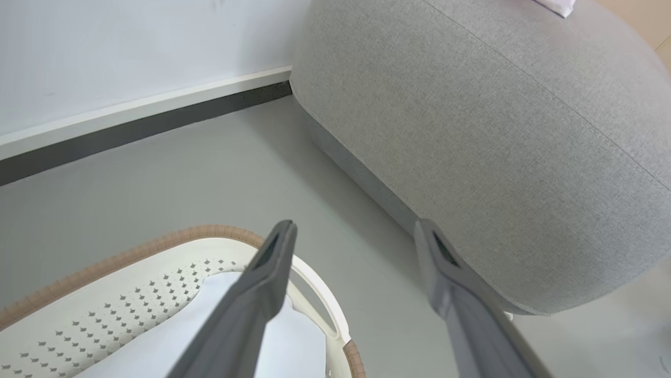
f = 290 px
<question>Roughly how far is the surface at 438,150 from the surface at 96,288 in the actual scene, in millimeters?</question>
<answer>363 millimeters.</answer>
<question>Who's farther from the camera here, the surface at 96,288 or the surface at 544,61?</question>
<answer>The surface at 544,61.</answer>
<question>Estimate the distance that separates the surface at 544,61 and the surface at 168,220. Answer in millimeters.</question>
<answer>504 millimeters.</answer>
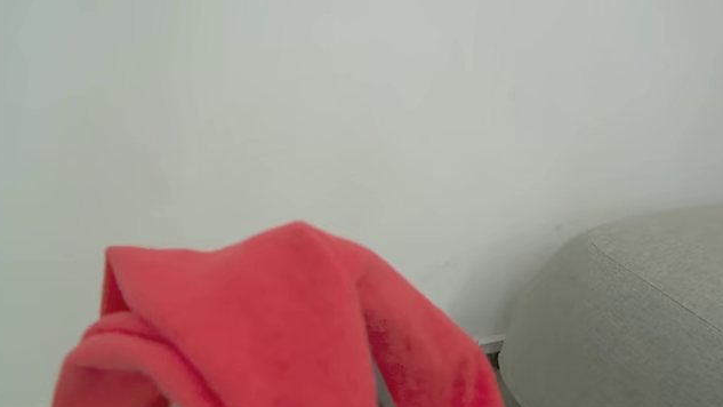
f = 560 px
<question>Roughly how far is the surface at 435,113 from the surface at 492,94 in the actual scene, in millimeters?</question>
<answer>75 millimeters.</answer>
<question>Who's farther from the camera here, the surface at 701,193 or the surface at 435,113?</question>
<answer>The surface at 701,193.</answer>
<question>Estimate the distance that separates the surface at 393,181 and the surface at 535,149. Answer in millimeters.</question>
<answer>199 millimeters.</answer>
